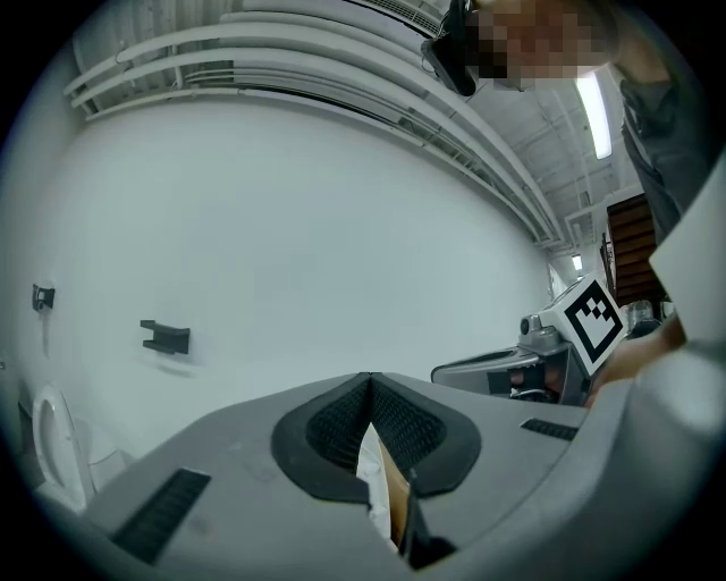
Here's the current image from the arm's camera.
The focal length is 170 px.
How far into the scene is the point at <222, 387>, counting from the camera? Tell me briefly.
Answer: About 0.450 m.
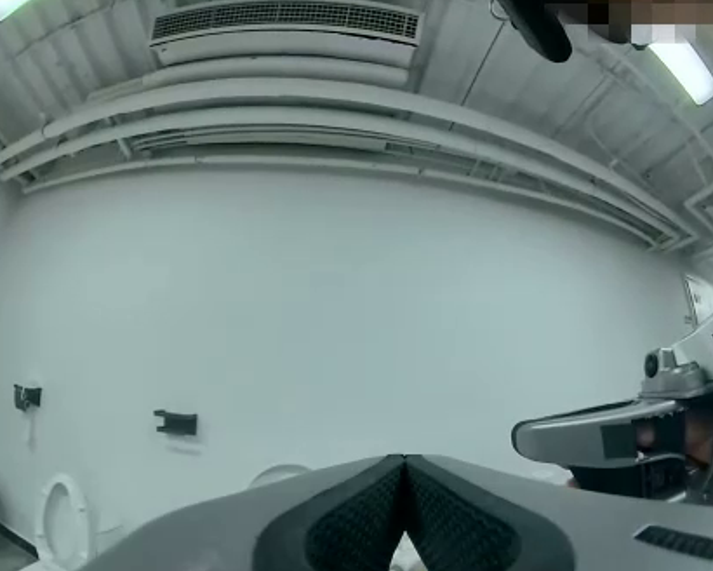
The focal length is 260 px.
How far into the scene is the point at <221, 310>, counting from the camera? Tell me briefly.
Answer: About 1.175 m.
